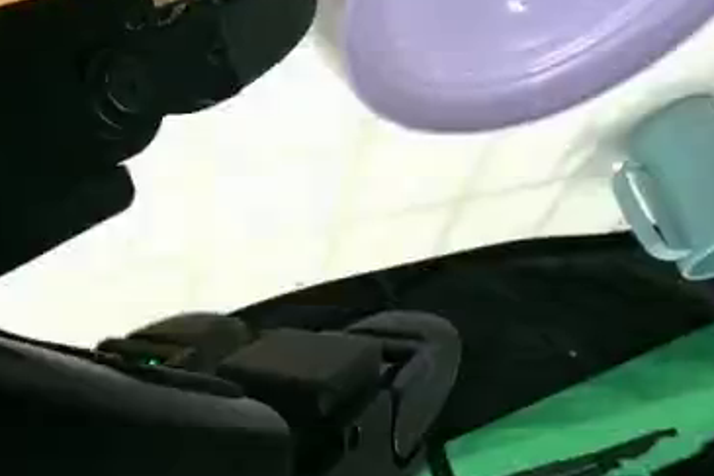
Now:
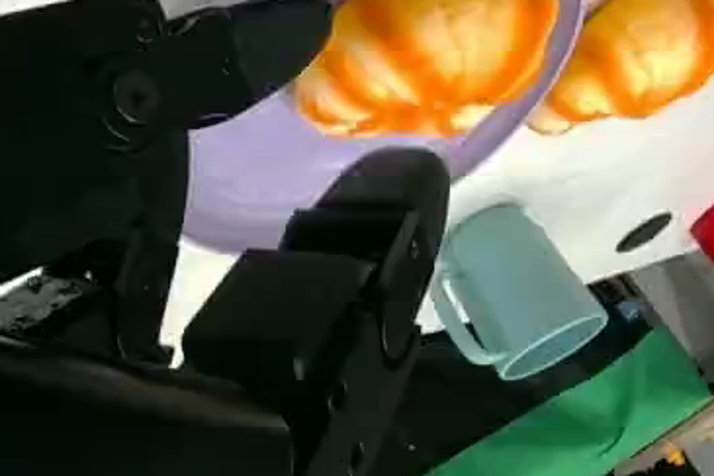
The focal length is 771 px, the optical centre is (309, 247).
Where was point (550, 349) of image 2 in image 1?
out of view
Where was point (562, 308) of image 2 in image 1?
out of view
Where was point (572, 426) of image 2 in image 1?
out of view
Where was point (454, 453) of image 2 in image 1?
[618, 363]
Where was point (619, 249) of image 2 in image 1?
out of view
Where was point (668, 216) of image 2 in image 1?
out of view
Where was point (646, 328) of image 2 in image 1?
out of view
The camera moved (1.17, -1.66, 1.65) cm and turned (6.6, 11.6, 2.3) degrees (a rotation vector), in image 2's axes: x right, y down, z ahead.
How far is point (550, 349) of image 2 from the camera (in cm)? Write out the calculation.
In image 1: out of view, so can't triangulate
Depth by eye ≈ 49.5 cm
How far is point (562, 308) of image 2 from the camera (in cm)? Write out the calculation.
In image 1: out of view, so can't triangulate
Depth by eye ≈ 45.8 cm
